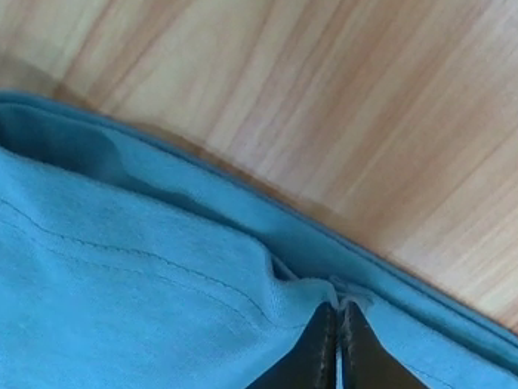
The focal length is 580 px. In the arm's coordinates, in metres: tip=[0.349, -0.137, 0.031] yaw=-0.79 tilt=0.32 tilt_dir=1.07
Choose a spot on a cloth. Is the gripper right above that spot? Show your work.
Cloth: pixel (132, 283)
Where the gripper would land: (343, 301)
Gap right in the image ≈ -0.058 m
Gap up in the image ≈ 0.005 m
Image right, in the arm's axes = (cos(yaw), sin(yaw)) = (cos(-0.79), sin(-0.79)) = (0.704, -0.710)
Image up, in the arm's axes = (-sin(yaw), cos(yaw)) = (0.710, 0.704)
Move = gap right · image right + gap up · image up = -0.058 · (0.704, -0.710) + 0.005 · (0.710, 0.704) = (-0.037, 0.045) m
Goal = tip + move = (0.349, -0.137) + (-0.037, 0.045) = (0.312, -0.092) m
Length of the move = √((-0.037)² + 0.045²) = 0.058 m
Lined up (within 0.02 m)? 0.058 ≥ 0.02, so no
